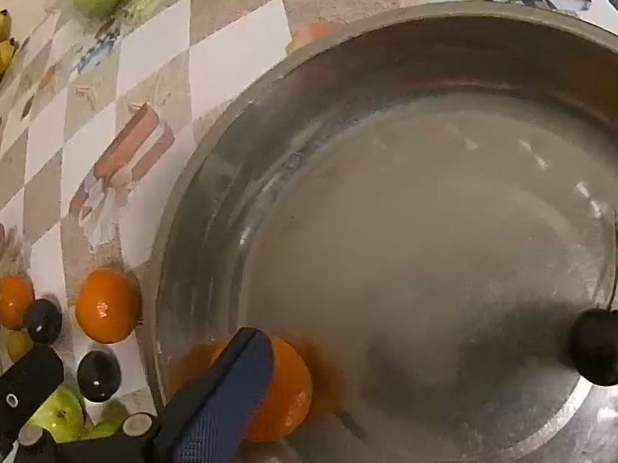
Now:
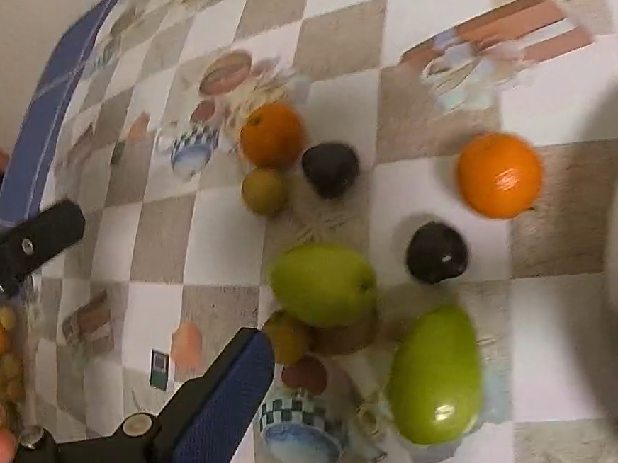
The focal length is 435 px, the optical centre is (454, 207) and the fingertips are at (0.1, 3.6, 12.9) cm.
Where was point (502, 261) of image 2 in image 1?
[140, 372]
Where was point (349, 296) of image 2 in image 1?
[56, 423]
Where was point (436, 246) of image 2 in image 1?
[89, 373]
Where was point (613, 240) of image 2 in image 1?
[149, 356]
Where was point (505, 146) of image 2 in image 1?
[95, 281]
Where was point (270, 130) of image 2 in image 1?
[8, 300]
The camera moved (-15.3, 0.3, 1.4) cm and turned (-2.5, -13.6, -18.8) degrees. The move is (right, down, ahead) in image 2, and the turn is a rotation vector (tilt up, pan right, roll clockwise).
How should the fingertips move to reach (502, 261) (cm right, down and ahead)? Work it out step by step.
Match in image 1: (140, 372)
Lens distortion: too large to triangulate
Estimated depth ≈ 18.7 cm
Right of the camera = (x − centre x) × depth ÷ focal length = (502 − 454) × 18.7 ÷ 435 = 2.1 cm
Down from the camera = (y − centre y) × depth ÷ focal length = (261 − 207) × 18.7 ÷ 435 = 2.3 cm
Offset = (right, down, depth) − fingertips = (2.1, 2.3, 18.7) − (0.1, 3.6, 12.9) = (2.0, -1.3, 5.8) cm
Between the fingers? no
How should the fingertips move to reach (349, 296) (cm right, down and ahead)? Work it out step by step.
Match in image 1: (56, 423)
Lens distortion: too large to triangulate
Estimated depth ≈ 17.0 cm
Right of the camera ≈ -4.3 cm
Down from the camera ≈ 3.6 cm
Offset = (right, down, depth) − fingertips = (-4.3, 3.6, 17.0) − (0.1, 3.6, 12.9) = (-4.4, 0.0, 4.1) cm
Between the fingers? no
